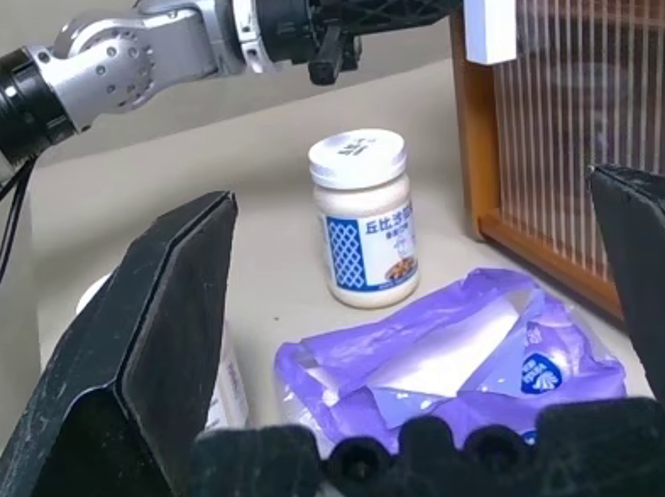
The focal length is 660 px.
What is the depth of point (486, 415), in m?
0.24
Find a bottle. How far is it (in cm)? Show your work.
Location: (357, 166)
Endpoints: (354, 131), (376, 307)
Apparent size = √((376 − 354)² + (307 − 131)²) = 177 px
Physical size ≈ 10.4 cm
Depth = focal length × physical size / apparent size = 660 × 10.4 / 177 = 38.8 cm
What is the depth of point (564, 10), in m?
0.32
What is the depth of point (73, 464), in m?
0.06
